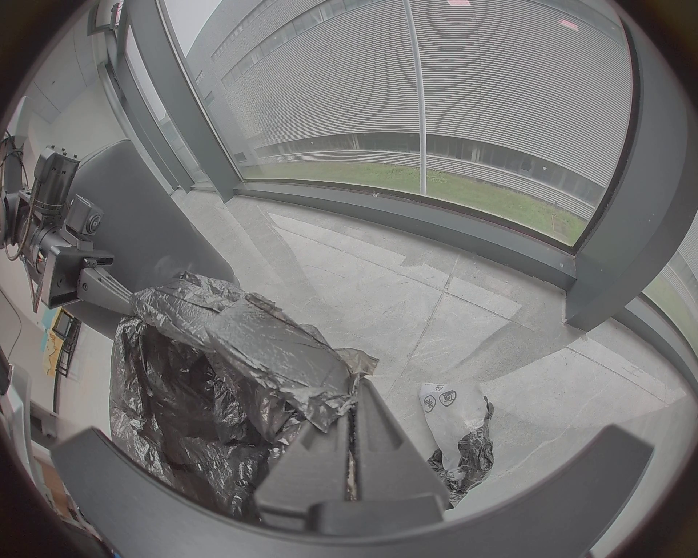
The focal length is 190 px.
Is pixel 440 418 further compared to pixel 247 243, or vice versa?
pixel 247 243

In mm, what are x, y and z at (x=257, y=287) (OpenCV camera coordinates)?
(-236, 19, 465)

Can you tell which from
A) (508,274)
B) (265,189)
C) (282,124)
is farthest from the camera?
(265,189)

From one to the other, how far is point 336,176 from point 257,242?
1.116ft

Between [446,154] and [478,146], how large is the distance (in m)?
0.073

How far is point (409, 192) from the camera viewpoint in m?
0.460

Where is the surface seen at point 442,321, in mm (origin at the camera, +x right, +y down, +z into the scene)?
(167, 74, 312)

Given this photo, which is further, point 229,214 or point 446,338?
point 229,214

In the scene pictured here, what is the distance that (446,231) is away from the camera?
383 mm

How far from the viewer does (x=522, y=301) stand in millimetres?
285

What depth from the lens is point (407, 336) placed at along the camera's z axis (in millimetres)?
312

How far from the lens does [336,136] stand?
0.444 m

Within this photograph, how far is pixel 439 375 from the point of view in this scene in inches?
10.31

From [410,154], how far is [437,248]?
229 millimetres

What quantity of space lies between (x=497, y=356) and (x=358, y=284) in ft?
0.967

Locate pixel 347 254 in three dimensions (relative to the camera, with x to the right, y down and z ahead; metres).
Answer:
(-0.003, -0.062, 0.458)

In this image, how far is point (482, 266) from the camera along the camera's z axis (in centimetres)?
35.1

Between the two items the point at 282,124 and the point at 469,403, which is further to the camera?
the point at 282,124

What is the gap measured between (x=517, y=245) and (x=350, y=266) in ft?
1.208

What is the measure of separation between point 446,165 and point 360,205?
238 millimetres

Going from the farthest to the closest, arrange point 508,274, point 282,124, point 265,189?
point 265,189
point 282,124
point 508,274

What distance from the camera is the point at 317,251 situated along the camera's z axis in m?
0.491

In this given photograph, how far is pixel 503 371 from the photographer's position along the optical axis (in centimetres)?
23.3
